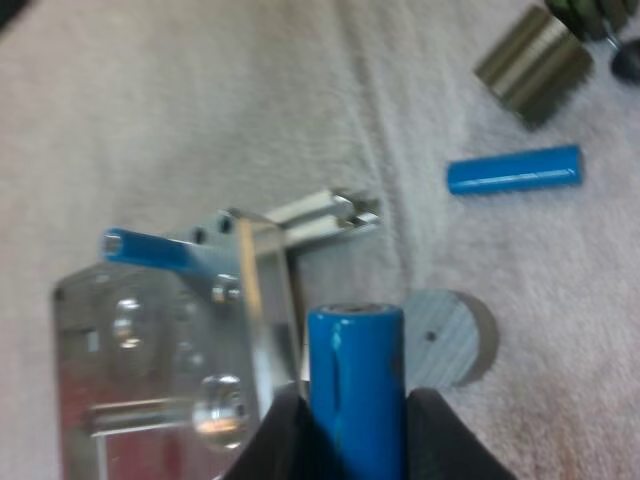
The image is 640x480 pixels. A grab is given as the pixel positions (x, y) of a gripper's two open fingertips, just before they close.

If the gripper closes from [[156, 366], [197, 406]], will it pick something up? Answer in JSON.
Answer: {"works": false, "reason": "misses"}

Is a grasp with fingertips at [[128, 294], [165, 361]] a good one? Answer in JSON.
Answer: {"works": false, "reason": "misses"}

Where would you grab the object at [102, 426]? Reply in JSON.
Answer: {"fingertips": [[134, 380], [139, 451]]}

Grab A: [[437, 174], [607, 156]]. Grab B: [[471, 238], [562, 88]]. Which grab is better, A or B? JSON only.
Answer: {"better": "A", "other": "slips"}

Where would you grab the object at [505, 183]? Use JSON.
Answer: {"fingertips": [[437, 183], [606, 166]]}

